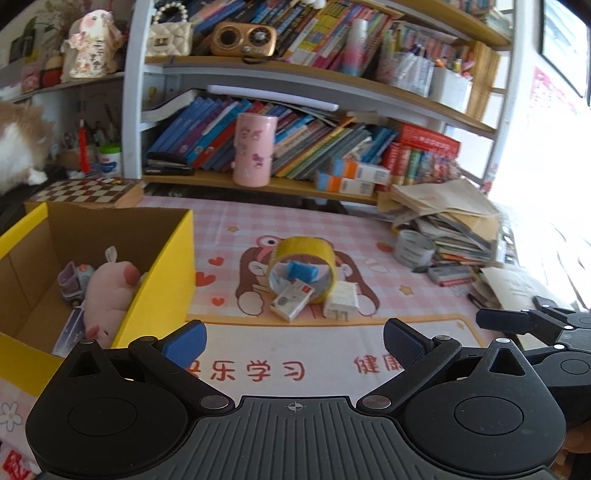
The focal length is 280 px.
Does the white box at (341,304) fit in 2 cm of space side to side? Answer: no
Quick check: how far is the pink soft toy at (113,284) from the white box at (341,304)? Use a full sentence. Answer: The white box at (341,304) lies at a distance from the pink soft toy at (113,284) of about 26.6 cm.
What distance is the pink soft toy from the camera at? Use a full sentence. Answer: The range from the camera to the pink soft toy is 23.2 cm.
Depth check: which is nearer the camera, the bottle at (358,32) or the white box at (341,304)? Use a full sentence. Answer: Of the white box at (341,304) and the bottle at (358,32), the one nearer the lens is the white box.
